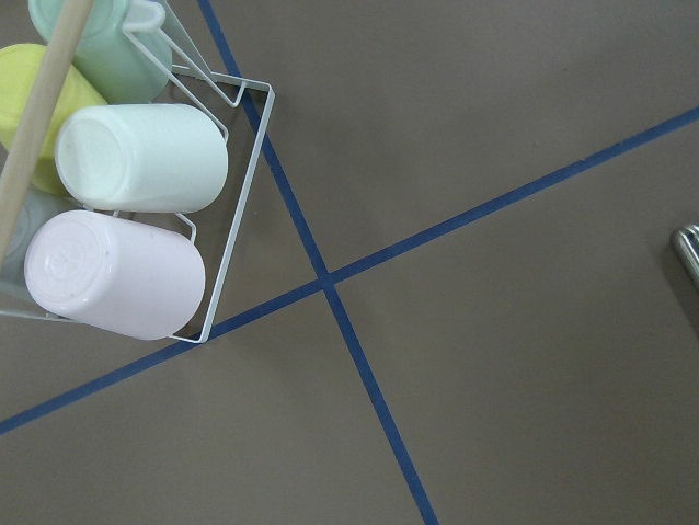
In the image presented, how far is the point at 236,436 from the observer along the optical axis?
40.5cm

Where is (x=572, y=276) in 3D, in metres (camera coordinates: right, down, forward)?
(0.176, 0.011, 0.403)

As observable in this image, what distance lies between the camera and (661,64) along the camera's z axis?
425 millimetres

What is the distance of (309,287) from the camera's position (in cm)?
42.0

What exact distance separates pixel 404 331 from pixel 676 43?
1.094 feet

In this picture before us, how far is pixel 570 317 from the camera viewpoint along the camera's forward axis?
15.69 inches

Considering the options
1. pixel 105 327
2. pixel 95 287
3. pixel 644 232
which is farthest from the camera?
pixel 644 232

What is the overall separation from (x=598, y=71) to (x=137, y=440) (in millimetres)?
488

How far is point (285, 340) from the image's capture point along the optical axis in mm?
414

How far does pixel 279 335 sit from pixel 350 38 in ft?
0.874

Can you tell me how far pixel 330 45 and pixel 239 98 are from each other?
0.093 meters

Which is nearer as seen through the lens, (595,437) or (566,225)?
(595,437)

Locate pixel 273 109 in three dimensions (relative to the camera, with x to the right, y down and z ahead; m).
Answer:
(-0.067, -0.134, 0.447)

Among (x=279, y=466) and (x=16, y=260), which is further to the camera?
(x=279, y=466)

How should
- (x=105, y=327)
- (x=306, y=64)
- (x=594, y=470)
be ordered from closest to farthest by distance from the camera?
(x=105, y=327)
(x=594, y=470)
(x=306, y=64)

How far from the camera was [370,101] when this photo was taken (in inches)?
17.35

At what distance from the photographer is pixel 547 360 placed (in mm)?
395

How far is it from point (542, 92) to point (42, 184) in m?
0.383

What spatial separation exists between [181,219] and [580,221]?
0.330m

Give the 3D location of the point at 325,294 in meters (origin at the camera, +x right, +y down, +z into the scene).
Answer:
(-0.019, 0.026, 0.418)

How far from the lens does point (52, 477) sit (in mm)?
412

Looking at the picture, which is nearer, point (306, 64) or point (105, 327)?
point (105, 327)

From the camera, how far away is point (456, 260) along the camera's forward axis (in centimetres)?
41.3
